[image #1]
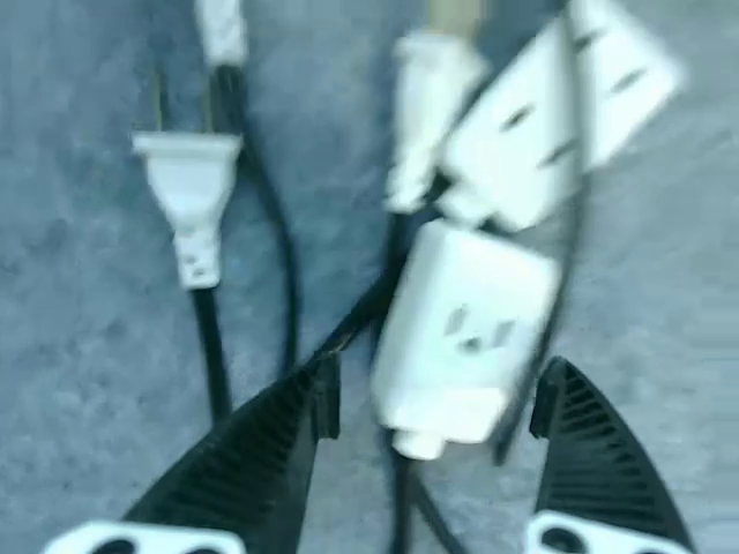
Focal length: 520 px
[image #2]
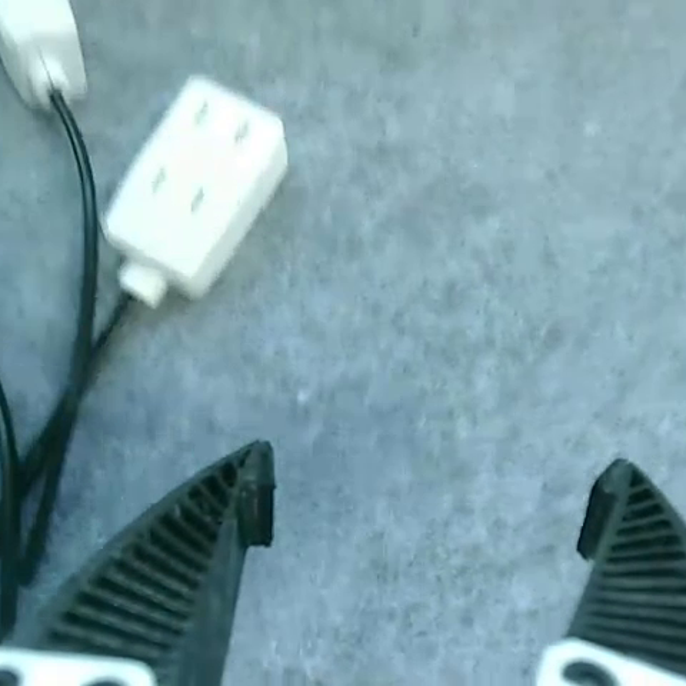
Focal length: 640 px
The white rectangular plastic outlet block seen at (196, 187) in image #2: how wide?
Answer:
The white rectangular plastic outlet block seen at (196, 187) in image #2 measures 33 millimeters across.
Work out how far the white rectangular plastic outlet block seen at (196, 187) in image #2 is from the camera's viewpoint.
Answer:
From where the picture was taken, the white rectangular plastic outlet block seen at (196, 187) in image #2 is about 161 millimeters away.
